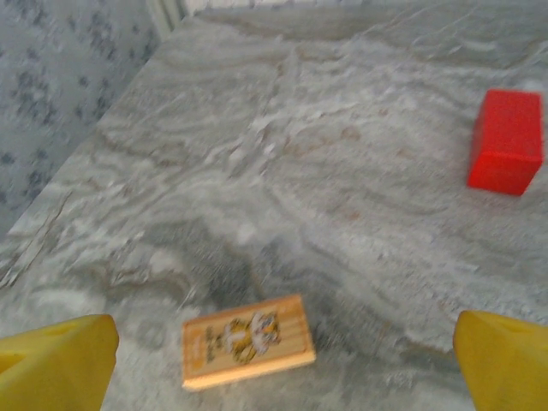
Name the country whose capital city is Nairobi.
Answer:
Kenya
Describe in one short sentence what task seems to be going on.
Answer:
A gripper seems to be reaching for a small block on a marbled surface.
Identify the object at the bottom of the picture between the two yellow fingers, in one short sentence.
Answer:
It is a wooden block with a cartoon tiger-like animal printed on it.
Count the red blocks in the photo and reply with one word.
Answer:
One
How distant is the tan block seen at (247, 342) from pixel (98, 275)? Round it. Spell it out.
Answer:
four inches
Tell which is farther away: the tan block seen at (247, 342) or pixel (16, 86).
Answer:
pixel (16, 86)
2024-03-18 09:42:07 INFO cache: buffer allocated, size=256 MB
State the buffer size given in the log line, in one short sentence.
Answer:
The buffer size is 256 MB.
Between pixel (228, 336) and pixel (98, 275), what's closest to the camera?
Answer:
pixel (228, 336)
